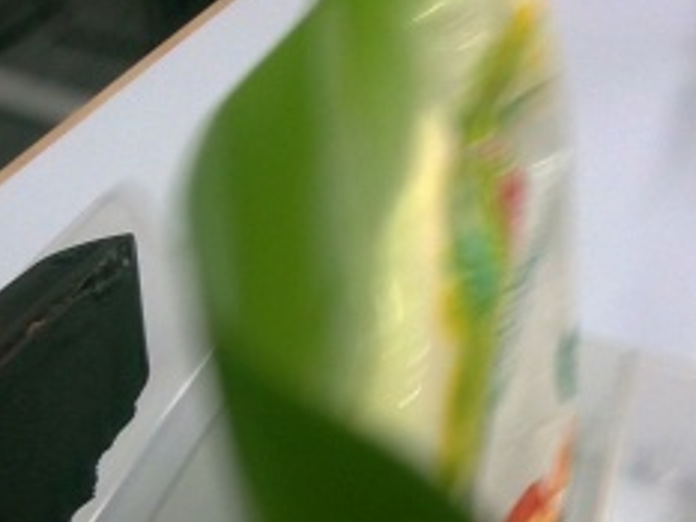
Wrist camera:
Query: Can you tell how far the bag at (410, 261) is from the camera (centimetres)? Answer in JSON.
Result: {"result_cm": 7.9}
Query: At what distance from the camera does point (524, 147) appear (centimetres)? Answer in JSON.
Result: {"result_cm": 12.4}
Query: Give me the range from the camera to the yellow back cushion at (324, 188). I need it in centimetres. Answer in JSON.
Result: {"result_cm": null}
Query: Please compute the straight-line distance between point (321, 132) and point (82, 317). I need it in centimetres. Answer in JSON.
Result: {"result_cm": 3.7}
